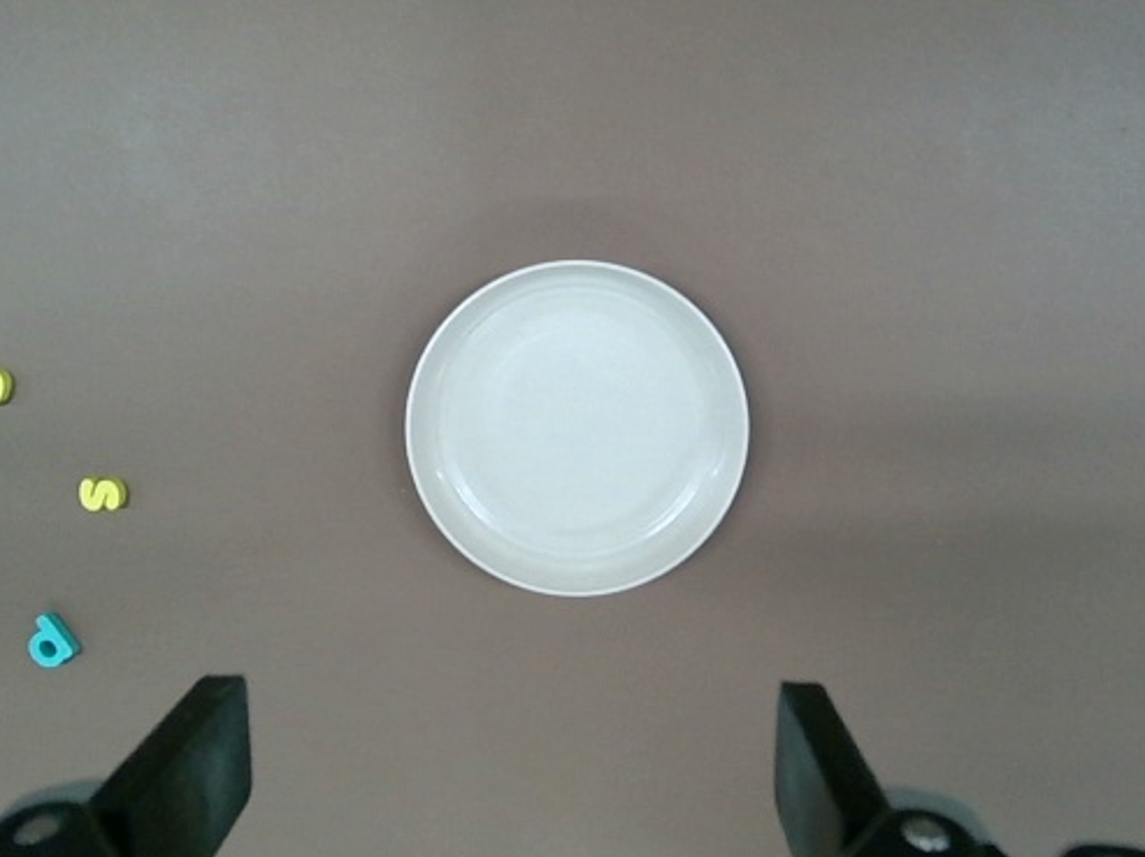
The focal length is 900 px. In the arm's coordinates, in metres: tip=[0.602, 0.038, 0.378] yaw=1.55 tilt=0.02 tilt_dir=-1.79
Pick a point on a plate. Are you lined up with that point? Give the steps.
Plate: pixel (577, 423)
Where the gripper would land: (566, 405)
Error right in the picture ≈ 0.006 m
Error up in the picture ≈ -0.012 m
Picture right, in the arm's axes = (cos(yaw), sin(yaw)) = (cos(1.55), sin(1.55)) = (0.021, 1.000)
Picture up, in the arm's axes = (-sin(yaw), cos(yaw)) = (-1.000, 0.021)
Move = error right × picture right + error up × picture up = 0.006 × (0.021, 1.000) + (-0.012) × (-1.000, 0.021) = (0.012, 0.006) m
Target = tip + move = (0.602, 0.038) + (0.012, 0.006) = (0.614, 0.044) m
Distance to move = √(0.012² + 0.006²) = 0.013 m
Lined up (within 0.02 m)? 0.013 < 0.02, so yes
